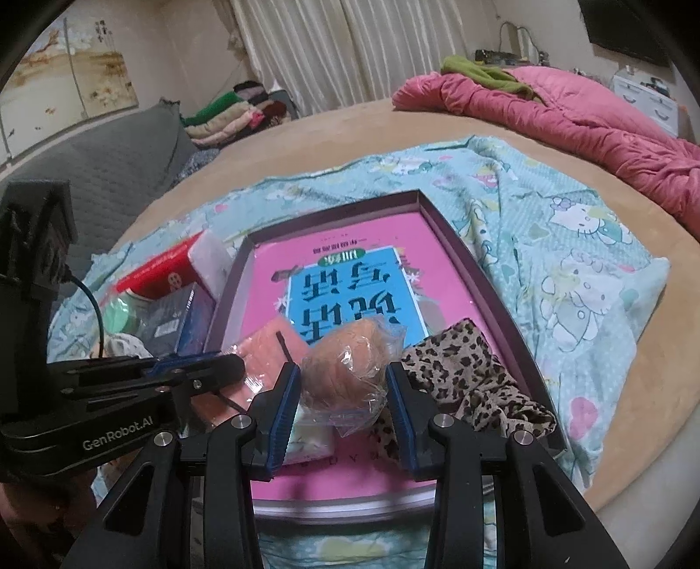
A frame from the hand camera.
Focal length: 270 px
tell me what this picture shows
a gripper reaches over a pink tray of small items on a bed, with a light blue cartoon-print cloth under the tray and a pink quilt further back.

Give me the range from the camera to the bagged bun at column 346, row 363. Use cm.
10.7 cm

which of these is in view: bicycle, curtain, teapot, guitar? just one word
curtain

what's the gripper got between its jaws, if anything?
it's holding a round, tan item wrapped in clear plastic.

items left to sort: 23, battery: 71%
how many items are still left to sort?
23 items

Tell me: the surface at column 362, row 268 or the surface at column 273, row 496, which is nearer the camera?
the surface at column 273, row 496

what depth is the surface at column 294, row 338 at
Use cm.
19.3 cm

